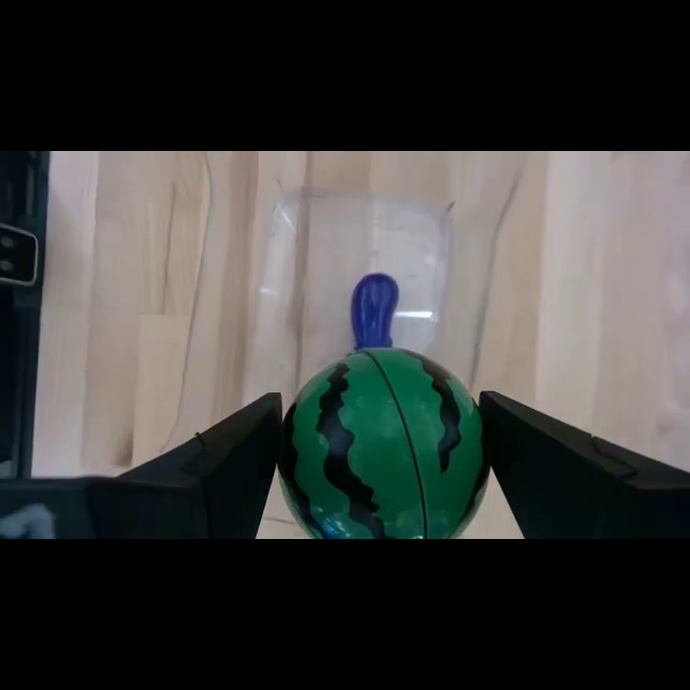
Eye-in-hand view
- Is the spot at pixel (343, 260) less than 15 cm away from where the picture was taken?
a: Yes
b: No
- b
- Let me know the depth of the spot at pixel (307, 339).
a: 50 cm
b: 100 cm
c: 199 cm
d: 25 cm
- d
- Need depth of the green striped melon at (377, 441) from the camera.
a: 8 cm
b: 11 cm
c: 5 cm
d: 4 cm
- a
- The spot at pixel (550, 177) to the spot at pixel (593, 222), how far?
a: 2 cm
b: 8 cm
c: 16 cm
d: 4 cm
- d
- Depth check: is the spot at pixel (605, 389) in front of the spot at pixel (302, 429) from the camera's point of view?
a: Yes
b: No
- b
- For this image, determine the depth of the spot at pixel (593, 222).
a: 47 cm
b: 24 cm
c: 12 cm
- b
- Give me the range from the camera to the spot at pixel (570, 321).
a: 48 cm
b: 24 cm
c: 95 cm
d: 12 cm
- b
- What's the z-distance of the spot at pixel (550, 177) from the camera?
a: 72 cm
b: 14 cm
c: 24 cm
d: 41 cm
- c
